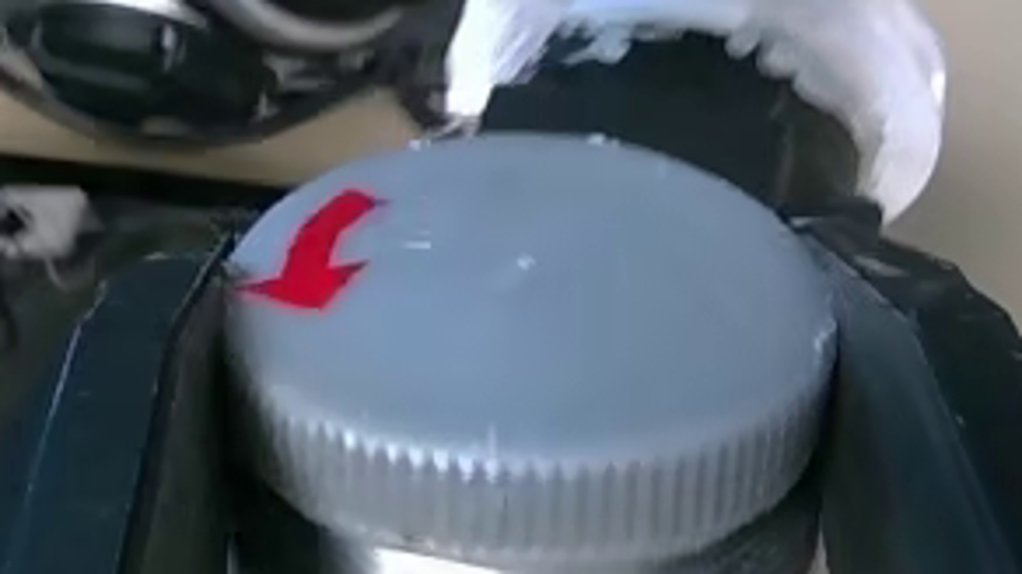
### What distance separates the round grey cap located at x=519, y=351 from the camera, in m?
~0.105 metres

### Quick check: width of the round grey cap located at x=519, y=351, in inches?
~1.9 inches

